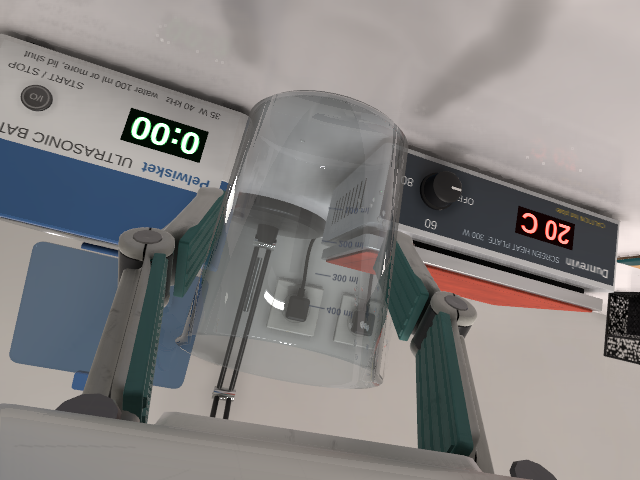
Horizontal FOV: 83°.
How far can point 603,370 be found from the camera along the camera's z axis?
0.770 meters

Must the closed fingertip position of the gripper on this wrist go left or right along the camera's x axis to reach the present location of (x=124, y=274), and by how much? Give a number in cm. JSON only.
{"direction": "left", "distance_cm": 5.2}

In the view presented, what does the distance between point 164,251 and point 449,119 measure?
6.61 inches

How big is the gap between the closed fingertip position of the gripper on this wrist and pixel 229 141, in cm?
10.6

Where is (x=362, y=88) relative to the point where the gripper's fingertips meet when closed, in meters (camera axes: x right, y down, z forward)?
(0.031, -0.084, 0.022)

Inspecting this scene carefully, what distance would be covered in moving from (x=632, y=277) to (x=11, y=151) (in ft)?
2.014

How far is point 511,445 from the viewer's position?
69.5 centimetres

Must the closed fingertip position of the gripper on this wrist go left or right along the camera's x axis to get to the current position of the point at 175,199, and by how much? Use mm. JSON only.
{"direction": "left", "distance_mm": 82}

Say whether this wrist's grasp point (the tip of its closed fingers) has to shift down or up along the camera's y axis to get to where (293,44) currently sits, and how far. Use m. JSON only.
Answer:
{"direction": "up", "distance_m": 0.096}

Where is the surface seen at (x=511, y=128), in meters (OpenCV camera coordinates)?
(0.106, -0.062, 0.199)

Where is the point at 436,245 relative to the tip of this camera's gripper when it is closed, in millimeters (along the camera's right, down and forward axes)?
(88, 1, 75)

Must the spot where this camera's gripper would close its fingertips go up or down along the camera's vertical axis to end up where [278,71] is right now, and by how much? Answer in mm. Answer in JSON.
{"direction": "up", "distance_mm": 94}

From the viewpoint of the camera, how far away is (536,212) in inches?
10.09

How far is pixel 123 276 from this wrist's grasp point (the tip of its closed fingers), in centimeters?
8.2

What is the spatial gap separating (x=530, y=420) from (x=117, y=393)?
85.3 cm

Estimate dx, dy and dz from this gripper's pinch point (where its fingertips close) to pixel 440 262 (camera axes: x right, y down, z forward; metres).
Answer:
(0.088, 0.012, 0.069)

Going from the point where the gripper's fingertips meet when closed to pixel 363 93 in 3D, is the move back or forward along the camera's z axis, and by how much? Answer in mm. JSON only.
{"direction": "forward", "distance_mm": 26}

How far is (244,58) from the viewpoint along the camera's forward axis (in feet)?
0.628

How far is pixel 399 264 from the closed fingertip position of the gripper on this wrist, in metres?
0.045

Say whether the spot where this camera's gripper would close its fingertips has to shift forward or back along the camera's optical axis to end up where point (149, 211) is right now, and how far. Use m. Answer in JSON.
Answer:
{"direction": "forward", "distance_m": 0.047}
